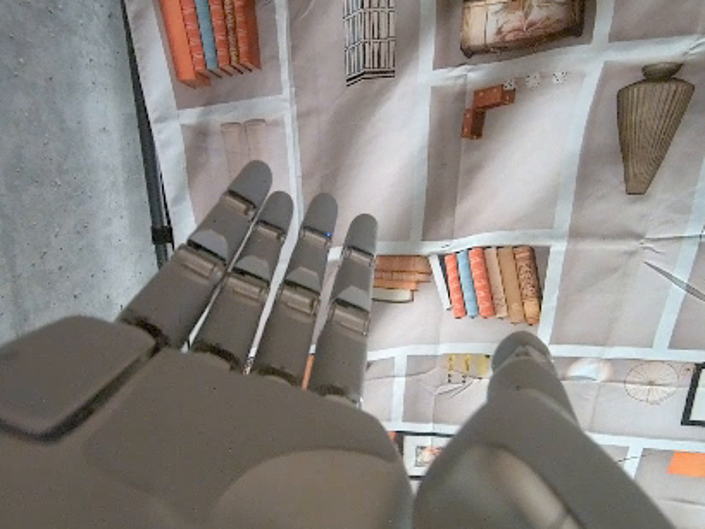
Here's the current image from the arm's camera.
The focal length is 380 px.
Point to a bookshelf-printed backdrop.
=> (592, 150)
